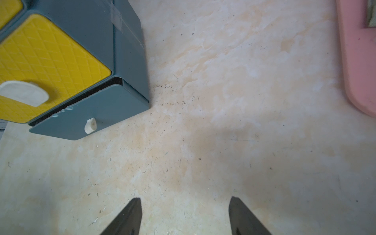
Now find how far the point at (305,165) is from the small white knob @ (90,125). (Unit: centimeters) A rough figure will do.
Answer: It comes to 28 centimeters.
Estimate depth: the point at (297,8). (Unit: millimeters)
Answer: The point at (297,8) sits about 189 millimeters away.
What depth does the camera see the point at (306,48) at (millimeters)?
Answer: Approximately 169 millimeters.
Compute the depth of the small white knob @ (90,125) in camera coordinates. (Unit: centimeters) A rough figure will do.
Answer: Close to 20 centimeters.
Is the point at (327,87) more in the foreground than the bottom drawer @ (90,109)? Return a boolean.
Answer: true
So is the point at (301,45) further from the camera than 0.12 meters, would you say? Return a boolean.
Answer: true
